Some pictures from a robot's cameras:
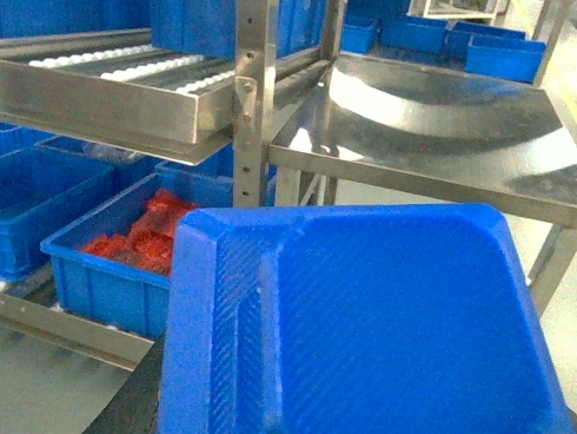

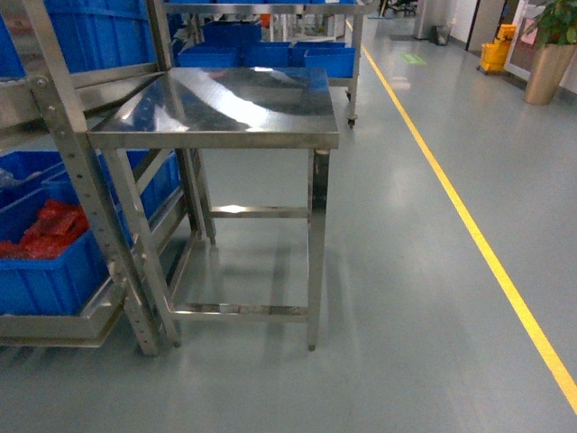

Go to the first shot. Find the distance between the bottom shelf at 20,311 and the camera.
1060 millimeters
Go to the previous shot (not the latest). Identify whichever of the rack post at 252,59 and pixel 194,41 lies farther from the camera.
Pixel 194,41
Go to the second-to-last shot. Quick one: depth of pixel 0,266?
1093 millimeters
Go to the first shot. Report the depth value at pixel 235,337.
69 millimeters
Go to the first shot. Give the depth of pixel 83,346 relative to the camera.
1062 millimeters
